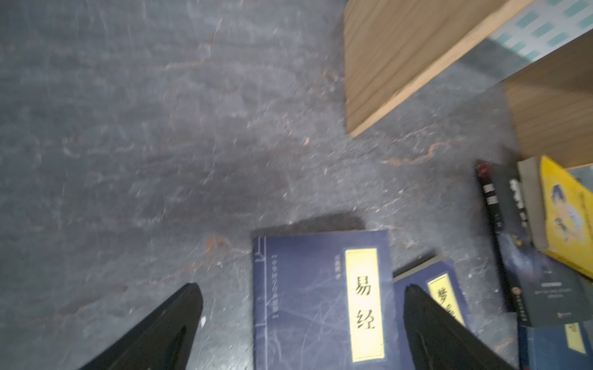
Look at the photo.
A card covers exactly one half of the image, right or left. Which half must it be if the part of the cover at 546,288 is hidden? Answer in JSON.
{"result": "right"}
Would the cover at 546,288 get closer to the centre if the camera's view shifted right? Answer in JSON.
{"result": "yes"}
